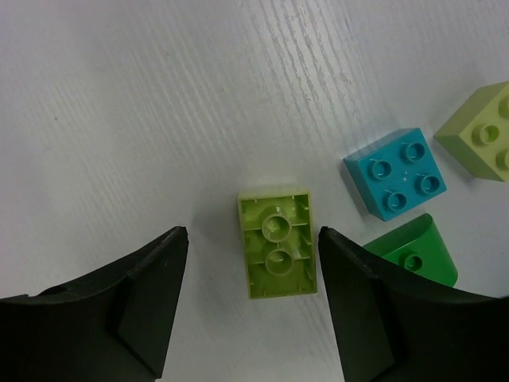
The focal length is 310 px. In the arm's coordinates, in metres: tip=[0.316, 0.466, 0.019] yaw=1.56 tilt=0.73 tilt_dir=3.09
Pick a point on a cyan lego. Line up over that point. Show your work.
Cyan lego: at (394, 173)
Going straight down, the gripper lands at: (251, 233)
Gap right in the image ≈ 0.062 m
Gap up in the image ≈ 0.029 m
Image right, in the arm's axes = (cos(yaw), sin(yaw)) = (cos(1.56), sin(1.56)) = (0.011, 1.000)
Image up, in the arm's axes = (-sin(yaw), cos(yaw)) = (-1.000, 0.011)
Move = gap right × image right + gap up × image up = 0.062 × (0.011, 1.000) + 0.029 × (-1.000, 0.011) = (-0.028, 0.062) m
New position = tip + move = (0.316, 0.466) + (-0.028, 0.062) = (0.288, 0.528) m
Distance to move = √((-0.028)² + 0.062²) = 0.068 m
Already lined up (within 0.02 m)? 0.068 ≥ 0.02, so no
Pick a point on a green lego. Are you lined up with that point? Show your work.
Green lego: at (276, 224)
Going straight down, the gripper lands at: (251, 233)
Gap right in the image ≈ 0.011 m
Gap up in the image ≈ 0.006 m
Image right, in the arm's axes = (cos(yaw), sin(yaw)) = (cos(1.56), sin(1.56)) = (0.011, 1.000)
Image up, in the arm's axes = (-sin(yaw), cos(yaw)) = (-1.000, 0.011)
Move = gap right × image right + gap up × image up = 0.011 × (0.011, 1.000) + 0.006 × (-1.000, 0.011) = (-0.006, 0.011) m
New position = tip + move = (0.316, 0.466) + (-0.006, 0.011) = (0.310, 0.477) m
Distance to move = √((-0.006)² + 0.011²) = 0.013 m
Lined up (within 0.02 m)? 0.013 < 0.02, so yes
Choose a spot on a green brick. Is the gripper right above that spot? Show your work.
Green brick: at (416, 247)
Going straight down, the gripper lands at: (251, 233)
Gap right in the image ≈ 0.074 m
Gap up in the image ≈ -0.005 m
Image right, in the arm's axes = (cos(yaw), sin(yaw)) = (cos(1.56), sin(1.56)) = (0.011, 1.000)
Image up, in the arm's axes = (-sin(yaw), cos(yaw)) = (-1.000, 0.011)
Move = gap right × image right + gap up × image up = 0.074 × (0.011, 1.000) + (-0.005) × (-1.000, 0.011) = (0.006, 0.074) m
New position = tip + move = (0.316, 0.466) + (0.006, 0.074) = (0.322, 0.540) m
Distance to move = √(0.006² + 0.074²) = 0.074 m
Lined up (within 0.02 m)? 0.074 ≥ 0.02, so no
